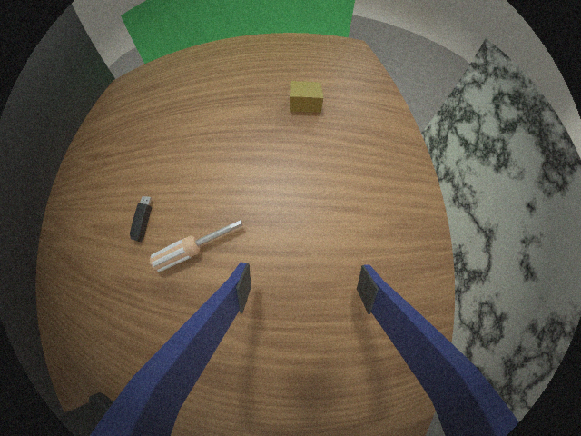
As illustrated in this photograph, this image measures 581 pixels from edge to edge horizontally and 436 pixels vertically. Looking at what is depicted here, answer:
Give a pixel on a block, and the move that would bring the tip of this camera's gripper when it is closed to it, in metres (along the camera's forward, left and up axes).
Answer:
(306,96), offset (0.063, -0.008, 0.170)

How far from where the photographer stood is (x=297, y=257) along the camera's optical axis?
0.152 meters

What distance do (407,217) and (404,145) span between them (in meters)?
0.093

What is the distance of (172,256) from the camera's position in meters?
0.134

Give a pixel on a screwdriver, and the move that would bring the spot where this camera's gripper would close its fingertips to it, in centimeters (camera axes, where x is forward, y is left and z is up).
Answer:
(185,248), offset (2.0, 9.4, 1.3)

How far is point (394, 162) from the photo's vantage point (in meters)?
0.181

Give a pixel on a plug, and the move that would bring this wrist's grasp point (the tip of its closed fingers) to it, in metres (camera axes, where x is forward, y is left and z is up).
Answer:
(141, 219), offset (0.034, 0.159, 0.036)

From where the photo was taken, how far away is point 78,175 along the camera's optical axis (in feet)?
0.612

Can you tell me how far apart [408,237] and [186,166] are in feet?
0.772

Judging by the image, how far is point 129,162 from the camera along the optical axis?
186 mm

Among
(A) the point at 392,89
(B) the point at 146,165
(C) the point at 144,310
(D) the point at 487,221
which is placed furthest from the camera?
(D) the point at 487,221

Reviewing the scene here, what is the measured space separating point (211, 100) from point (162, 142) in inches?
3.41

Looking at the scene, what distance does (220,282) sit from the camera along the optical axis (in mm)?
145

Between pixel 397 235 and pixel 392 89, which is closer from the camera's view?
pixel 397 235

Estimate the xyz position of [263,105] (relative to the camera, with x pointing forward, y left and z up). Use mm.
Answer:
(205, 33, 137)

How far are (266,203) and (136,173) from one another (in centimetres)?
17.7

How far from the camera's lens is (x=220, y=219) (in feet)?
0.530

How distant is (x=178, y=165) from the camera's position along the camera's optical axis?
0.180 meters

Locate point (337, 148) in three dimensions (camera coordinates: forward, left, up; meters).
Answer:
(0.184, -0.048, 0.072)

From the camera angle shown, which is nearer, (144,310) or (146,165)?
(144,310)
